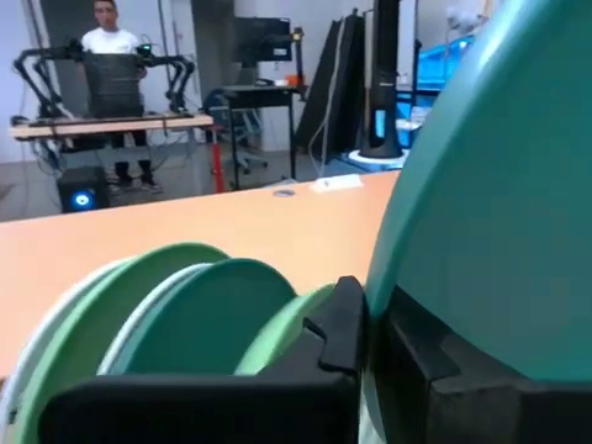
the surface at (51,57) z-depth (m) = 2.92
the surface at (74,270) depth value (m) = 0.85
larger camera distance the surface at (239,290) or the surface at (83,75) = surface at (83,75)
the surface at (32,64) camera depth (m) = 3.00
